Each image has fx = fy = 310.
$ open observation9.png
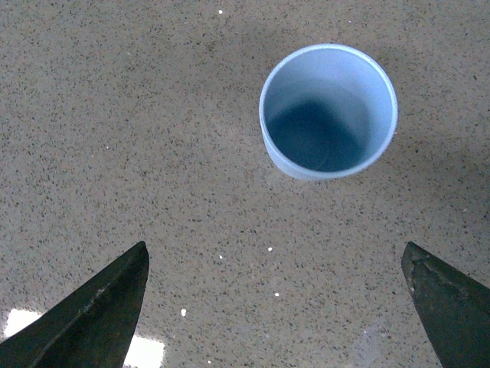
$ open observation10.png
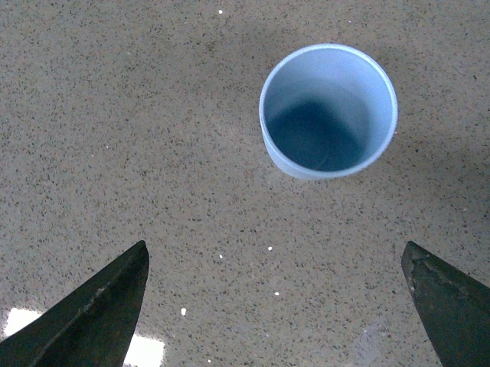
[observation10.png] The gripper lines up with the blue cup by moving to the right.
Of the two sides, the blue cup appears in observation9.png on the right.
